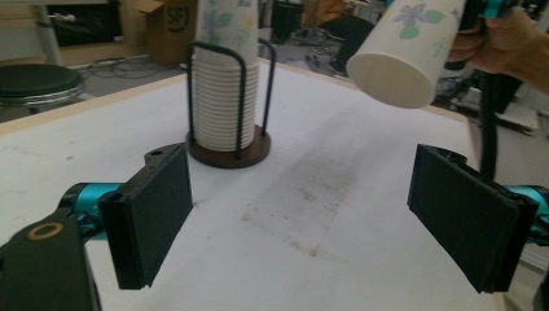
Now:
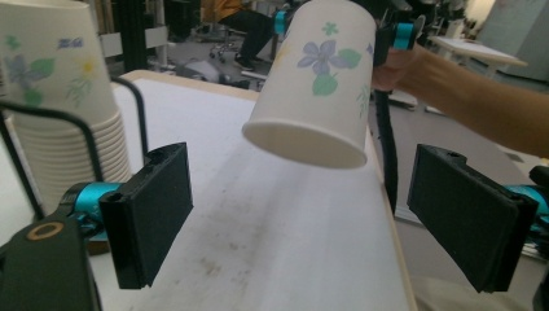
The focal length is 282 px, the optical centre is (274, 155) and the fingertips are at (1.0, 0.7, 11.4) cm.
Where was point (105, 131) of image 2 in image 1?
[252, 72]
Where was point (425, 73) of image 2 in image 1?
[541, 56]
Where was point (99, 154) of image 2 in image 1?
[245, 89]
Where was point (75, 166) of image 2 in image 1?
[228, 95]
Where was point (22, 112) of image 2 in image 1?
[206, 48]
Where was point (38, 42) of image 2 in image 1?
[226, 1]
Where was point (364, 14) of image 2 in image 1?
out of view
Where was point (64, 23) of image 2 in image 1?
out of view
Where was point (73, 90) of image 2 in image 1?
[238, 37]
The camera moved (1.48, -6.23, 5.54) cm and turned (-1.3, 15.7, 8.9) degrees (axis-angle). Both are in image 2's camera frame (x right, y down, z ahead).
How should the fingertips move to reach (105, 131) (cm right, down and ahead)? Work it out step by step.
Same point in image 1: (252, 72)
Lens distortion: small
With the camera's turn undone = (252, 72) rotated by (1.3, -15.7, -8.9) degrees = (156, 70)
Disparity in y = 70 - 131 = -61 px
Pixels from centre = 70 - 155 = -85 px
Depth = (focal length · move down - pixels from centre · move ahead) / disparity = (282 · (-6.23) - (-85) · 5.54) / (-61) = (-1756.86 - (-470.9)) / (-61) = -1285.96 / (-61) = 21.1 cm
Right of the camera ≈ -12.8 cm
Down from the camera ≈ -1.8 cm
Offset = (right, down, depth) - fingertips = (-12.8, -1.8, 21.1) - (1.0, 0.7, 11.4) = (-13.8, -2.5, 9.7) cm
Between the fingers? no
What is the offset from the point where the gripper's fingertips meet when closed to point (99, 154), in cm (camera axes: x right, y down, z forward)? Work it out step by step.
Same point in image 1: (245, 89)
Lens distortion: small
With the camera's turn undone = (245, 89) rotated by (1.3, -15.7, -8.9) degrees = (151, 89)
Disparity in y = 89 - 154 = -65 px
Pixels from centre = 89 - 155 = -66 px
Depth = (focal length · move down - pixels from centre · move ahead) / disparity = (282 · (-6.23) - (-66) · 5.54) / (-65) = (-1756.86 - (-365.64)) / (-65) = -1391.22 / (-65) = 21.4 cm
Right of the camera ≈ -13.5 cm
Down from the camera ≈ -0.1 cm
Offset = (right, down, depth) - fingertips = (-13.5, -0.1, 21.4) - (1.0, 0.7, 11.4) = (-14.5, -0.8, 10.0) cm
Between the fingers? no
